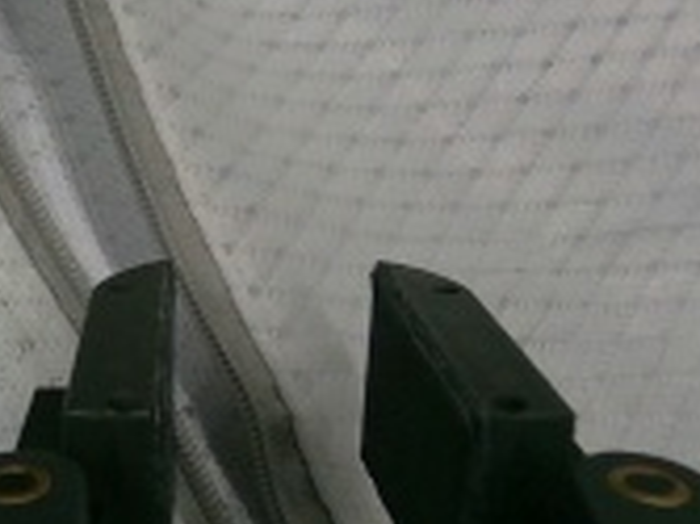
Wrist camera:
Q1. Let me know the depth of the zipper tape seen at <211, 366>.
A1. Close to 109 mm.

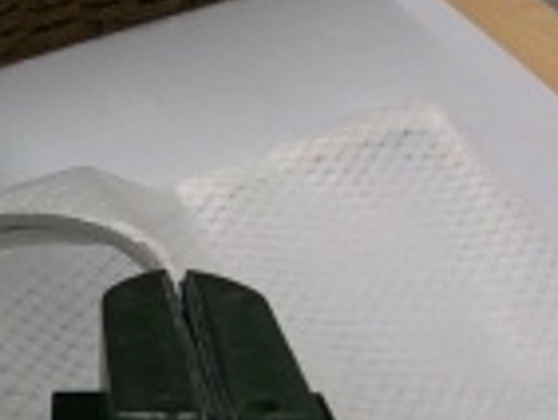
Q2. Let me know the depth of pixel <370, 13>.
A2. Close to 437 mm.

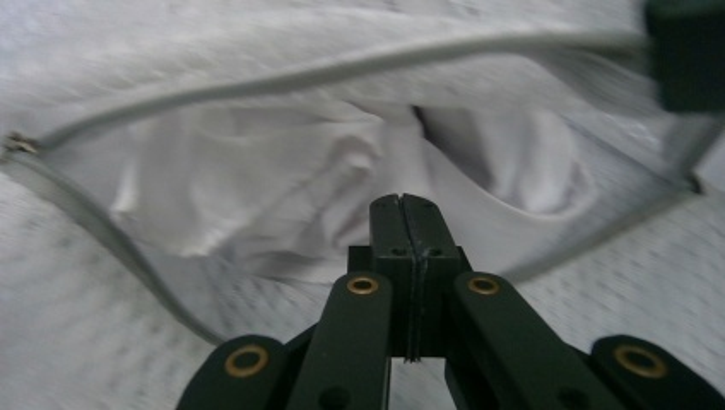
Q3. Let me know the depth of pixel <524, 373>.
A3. Close to 49 mm.

